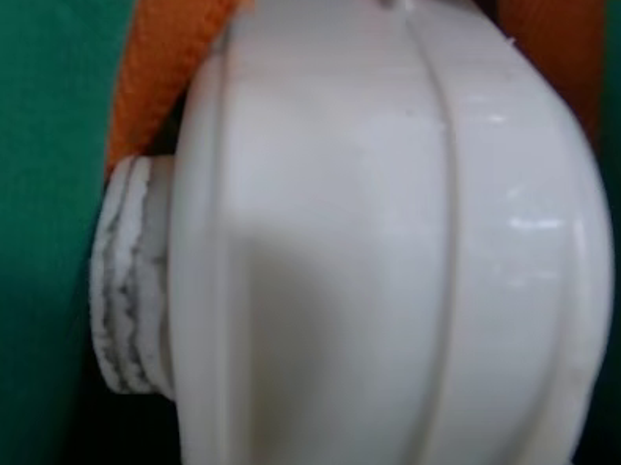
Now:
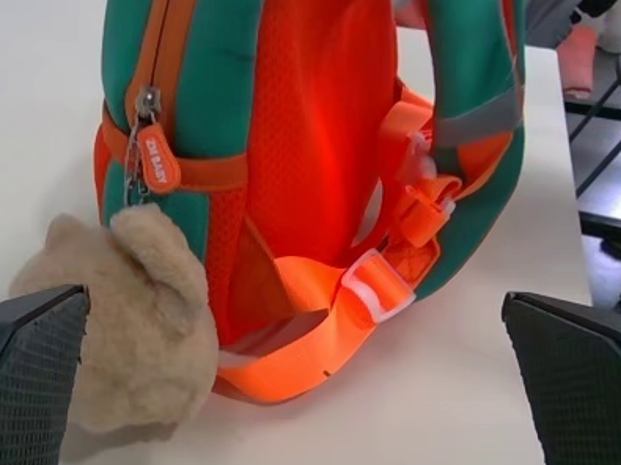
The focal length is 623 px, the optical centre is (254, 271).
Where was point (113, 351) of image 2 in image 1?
out of view
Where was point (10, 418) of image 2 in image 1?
on the gripper
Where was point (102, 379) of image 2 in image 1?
out of view
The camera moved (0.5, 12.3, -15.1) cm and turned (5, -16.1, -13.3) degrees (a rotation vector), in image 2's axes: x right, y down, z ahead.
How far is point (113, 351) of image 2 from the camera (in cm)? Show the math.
In image 1: out of view, so can't triangulate
Depth by eye ≈ 17.8 cm
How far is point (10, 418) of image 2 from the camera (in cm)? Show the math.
In image 1: it moves with the camera, so can't triangulate
Depth by eye ≈ 7.2 cm
